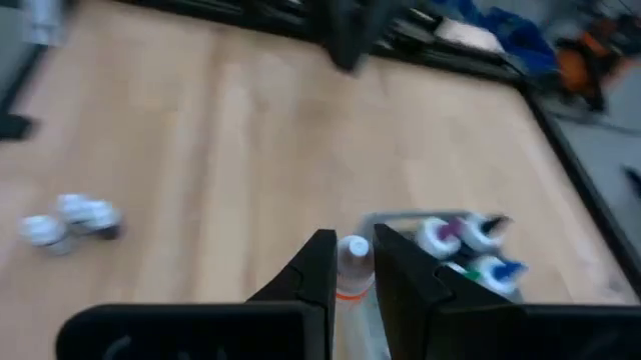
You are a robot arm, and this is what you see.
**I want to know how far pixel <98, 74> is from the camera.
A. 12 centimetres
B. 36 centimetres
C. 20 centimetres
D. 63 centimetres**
B

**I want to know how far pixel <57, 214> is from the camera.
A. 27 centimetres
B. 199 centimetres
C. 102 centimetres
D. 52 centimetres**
A

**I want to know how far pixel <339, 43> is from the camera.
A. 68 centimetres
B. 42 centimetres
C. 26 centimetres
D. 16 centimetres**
C

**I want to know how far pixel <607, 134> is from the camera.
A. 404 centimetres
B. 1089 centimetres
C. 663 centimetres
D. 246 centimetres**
D

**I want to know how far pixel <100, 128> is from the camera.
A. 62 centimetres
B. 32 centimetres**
B

